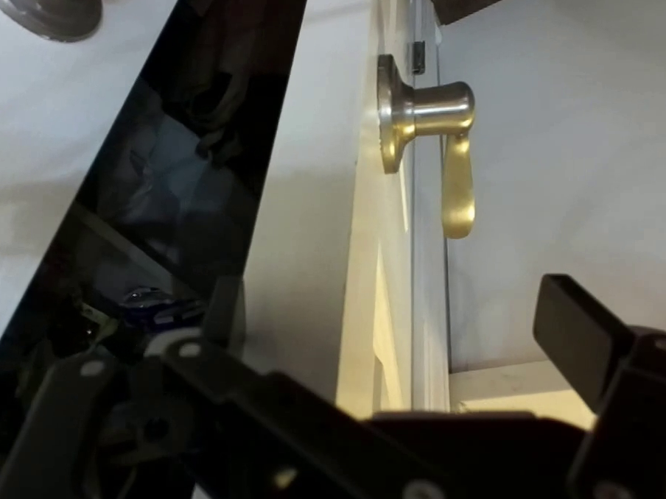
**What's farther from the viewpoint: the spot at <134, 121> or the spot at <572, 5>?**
the spot at <572, 5>

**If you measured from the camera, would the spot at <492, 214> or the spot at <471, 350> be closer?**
the spot at <471, 350>

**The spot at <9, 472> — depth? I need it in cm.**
7.8 cm

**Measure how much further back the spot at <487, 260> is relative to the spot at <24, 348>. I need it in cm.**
13.4 cm

